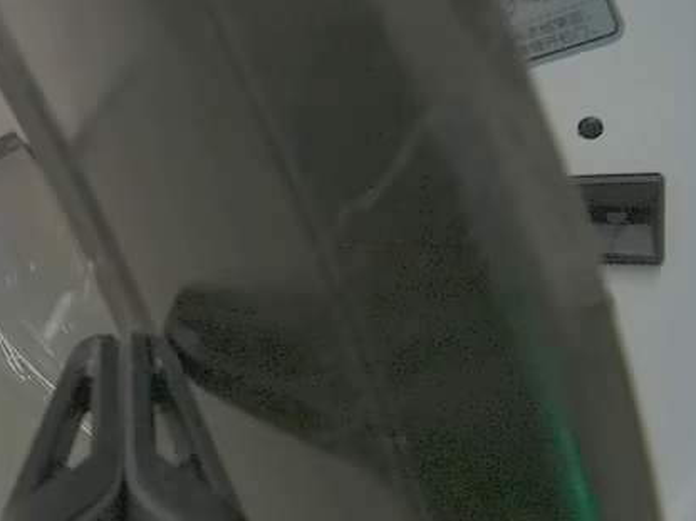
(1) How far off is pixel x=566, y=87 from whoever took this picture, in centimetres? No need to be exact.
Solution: Its depth is about 20 cm.
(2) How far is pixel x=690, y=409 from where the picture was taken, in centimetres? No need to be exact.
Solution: It's about 22 cm away.
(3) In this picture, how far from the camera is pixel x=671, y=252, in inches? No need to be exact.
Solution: Roughly 8 in.
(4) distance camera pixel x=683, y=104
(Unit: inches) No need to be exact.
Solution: Depth: 8 in.
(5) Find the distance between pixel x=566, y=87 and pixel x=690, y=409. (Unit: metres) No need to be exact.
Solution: Best guess: 0.08 m.
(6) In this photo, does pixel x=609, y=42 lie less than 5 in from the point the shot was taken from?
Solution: No.
